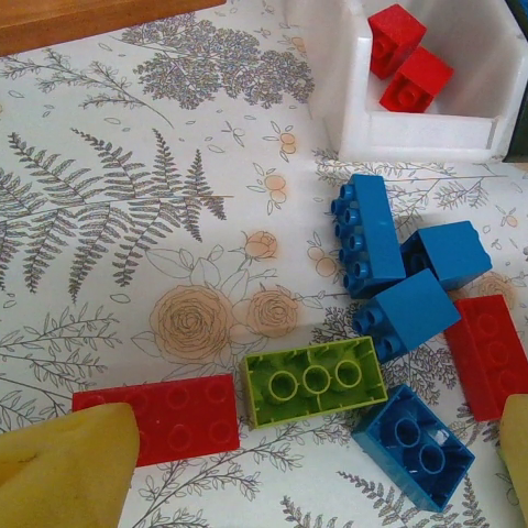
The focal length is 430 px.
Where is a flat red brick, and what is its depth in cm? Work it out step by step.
Location: (163, 417)
Edge pixels: (151, 383), (161, 462)
Size in pixels = sqrt((161 - 151)^2 + (462 - 383)^2) = 80 px
True size: about 3.1 cm
Depth = focal length * true size / size in pixels = 430 * 3.1 / 80 = 16.7 cm
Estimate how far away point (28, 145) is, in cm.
22.6
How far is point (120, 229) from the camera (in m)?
0.22
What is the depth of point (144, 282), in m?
0.21
